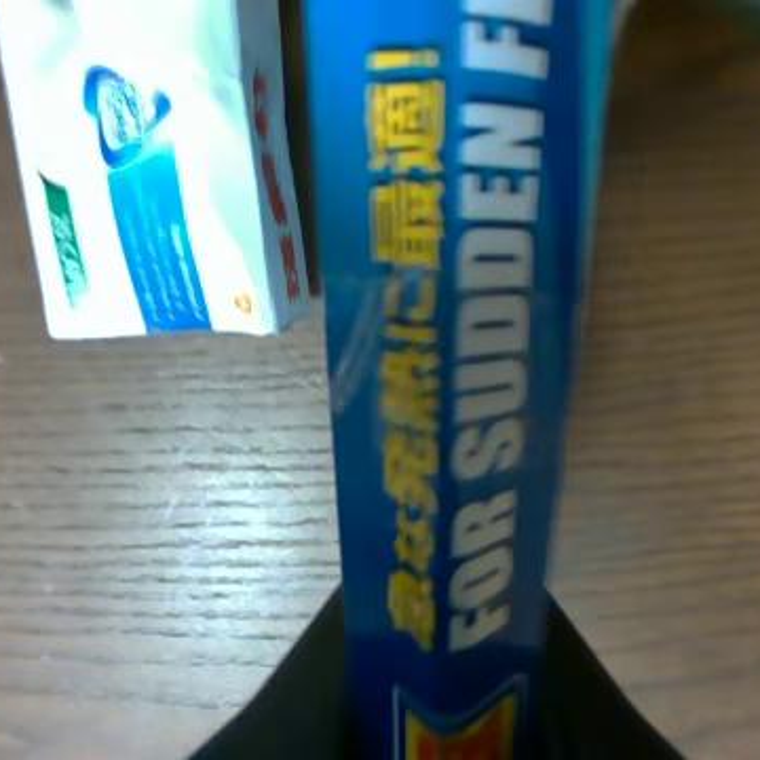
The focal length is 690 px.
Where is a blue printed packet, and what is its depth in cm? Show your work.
Pixel: (142, 81)
Endpoints: (21, 178), (286, 149)
Span in the image = √((286 - 21)² + (178 - 149)²) = 267 px
Physical span ≈ 5.1 cm
Distance = focal length × physical span / span in the image = 690 × 5.1 / 267 = 13.2 cm
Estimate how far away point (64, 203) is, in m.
0.13
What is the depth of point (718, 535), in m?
0.17
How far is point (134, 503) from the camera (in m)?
0.18
